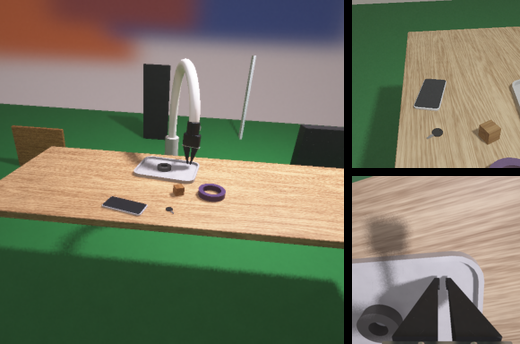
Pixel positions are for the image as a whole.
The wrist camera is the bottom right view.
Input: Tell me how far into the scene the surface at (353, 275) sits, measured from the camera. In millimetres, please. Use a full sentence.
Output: The surface at (353, 275) lies at roughly 198 mm from the camera.
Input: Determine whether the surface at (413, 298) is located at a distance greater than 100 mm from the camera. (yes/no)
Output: yes
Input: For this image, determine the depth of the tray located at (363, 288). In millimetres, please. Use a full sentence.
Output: Measured from the camera, the tray located at (363, 288) is 208 mm away.
